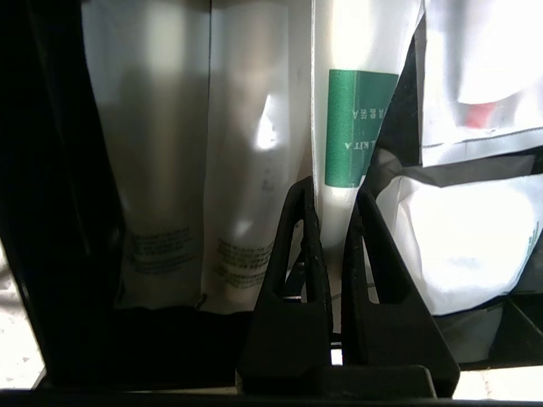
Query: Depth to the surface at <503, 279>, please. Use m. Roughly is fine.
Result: Around 0.15 m.
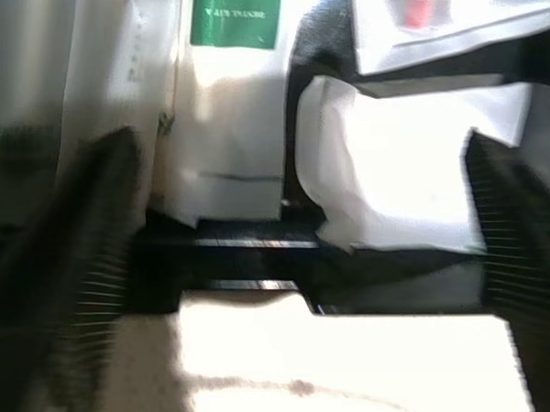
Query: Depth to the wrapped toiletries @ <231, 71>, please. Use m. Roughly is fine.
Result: Around 0.19 m.
